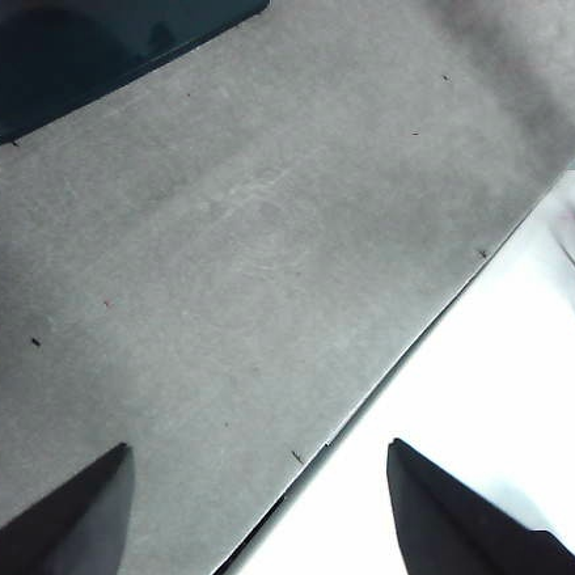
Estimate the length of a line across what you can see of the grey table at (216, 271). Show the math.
Physical size ≈ 25.5 cm
Edges: (51, 124), (362, 400)
Apparent size = √((362 − 51)² + (400 − 124)²) = 416 px
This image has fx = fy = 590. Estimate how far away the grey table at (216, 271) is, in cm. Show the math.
Distance from the camera = focal length × physical size ÷ apparent size = 590 × 25.5 ÷ 416 = 36.2 cm
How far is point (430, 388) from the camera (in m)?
0.392
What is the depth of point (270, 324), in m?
0.368
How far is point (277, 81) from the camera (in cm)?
43.6
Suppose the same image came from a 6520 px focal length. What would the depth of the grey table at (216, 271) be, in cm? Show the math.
Distance from the camera = focal length × physical size ÷ apparent size = 6520 × 25.5 ÷ 416 = 399.7 cm
